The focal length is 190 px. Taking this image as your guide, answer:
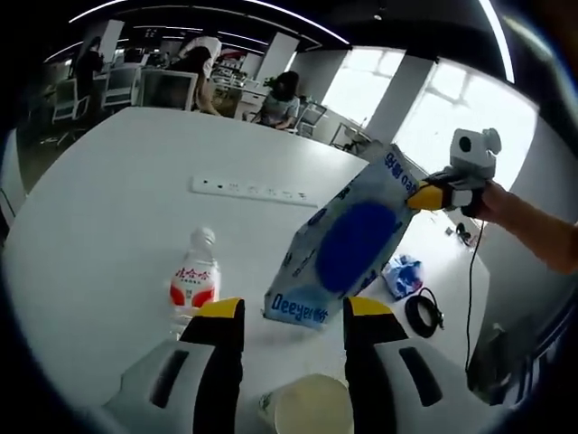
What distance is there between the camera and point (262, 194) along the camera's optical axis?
40.3 centimetres

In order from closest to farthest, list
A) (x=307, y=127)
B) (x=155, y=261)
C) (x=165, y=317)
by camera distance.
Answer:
(x=165, y=317)
(x=155, y=261)
(x=307, y=127)

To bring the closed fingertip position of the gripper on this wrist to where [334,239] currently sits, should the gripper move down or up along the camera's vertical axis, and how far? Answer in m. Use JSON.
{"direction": "up", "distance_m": 0.028}

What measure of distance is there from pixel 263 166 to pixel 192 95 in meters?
1.103

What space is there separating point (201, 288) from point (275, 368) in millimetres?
121

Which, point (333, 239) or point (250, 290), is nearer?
point (333, 239)

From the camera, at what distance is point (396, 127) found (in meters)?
2.318

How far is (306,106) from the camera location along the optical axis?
291.2 centimetres

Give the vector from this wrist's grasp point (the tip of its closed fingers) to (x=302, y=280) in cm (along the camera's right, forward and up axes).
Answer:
(1.1, 5.6, -1.4)

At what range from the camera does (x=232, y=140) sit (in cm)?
57.7

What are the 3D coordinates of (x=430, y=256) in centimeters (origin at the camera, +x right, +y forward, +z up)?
(47.9, 53.3, -14.3)

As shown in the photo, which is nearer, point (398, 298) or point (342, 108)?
point (398, 298)

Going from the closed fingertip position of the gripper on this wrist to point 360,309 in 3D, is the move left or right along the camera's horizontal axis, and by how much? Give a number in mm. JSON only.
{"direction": "right", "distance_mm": 39}

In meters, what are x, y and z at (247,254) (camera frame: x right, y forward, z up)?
(-0.069, 0.272, -0.058)

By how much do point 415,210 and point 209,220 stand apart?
0.304 meters

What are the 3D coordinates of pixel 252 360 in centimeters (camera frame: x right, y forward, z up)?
(-4.5, 16.0, -15.7)

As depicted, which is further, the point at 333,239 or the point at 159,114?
the point at 159,114

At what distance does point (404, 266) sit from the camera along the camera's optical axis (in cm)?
35.9

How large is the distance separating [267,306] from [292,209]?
25.8 centimetres

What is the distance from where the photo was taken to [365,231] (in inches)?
7.44

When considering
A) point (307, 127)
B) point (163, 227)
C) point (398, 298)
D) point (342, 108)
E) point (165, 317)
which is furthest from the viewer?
point (342, 108)

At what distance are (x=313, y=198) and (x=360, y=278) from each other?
30.4 centimetres

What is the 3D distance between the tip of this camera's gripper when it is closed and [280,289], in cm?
5.6

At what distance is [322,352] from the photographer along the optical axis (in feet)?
0.640

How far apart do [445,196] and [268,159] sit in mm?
487

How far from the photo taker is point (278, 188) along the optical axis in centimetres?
45.2

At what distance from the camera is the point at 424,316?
30.2 centimetres
